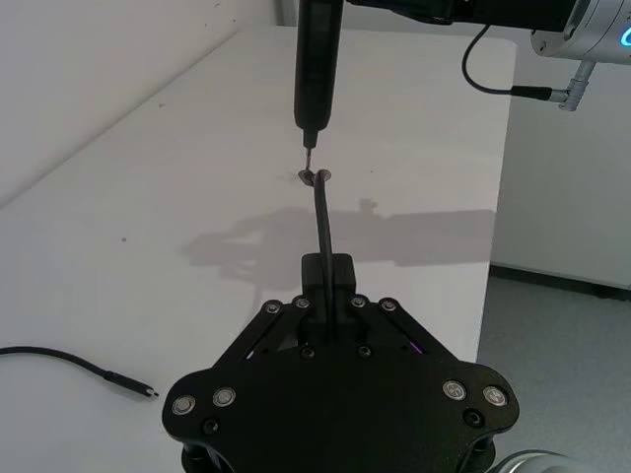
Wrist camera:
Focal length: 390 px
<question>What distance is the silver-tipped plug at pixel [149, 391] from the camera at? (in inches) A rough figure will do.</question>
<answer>Roughly 10 in.</answer>
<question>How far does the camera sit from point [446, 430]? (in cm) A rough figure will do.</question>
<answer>Looks like 9 cm.</answer>
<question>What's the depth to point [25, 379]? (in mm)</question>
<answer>Roughly 255 mm.</answer>
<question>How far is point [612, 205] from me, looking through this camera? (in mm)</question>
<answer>937 mm, roughly.</answer>
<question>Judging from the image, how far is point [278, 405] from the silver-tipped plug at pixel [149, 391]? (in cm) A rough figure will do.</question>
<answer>19 cm or so.</answer>
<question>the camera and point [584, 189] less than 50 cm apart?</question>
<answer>nope</answer>
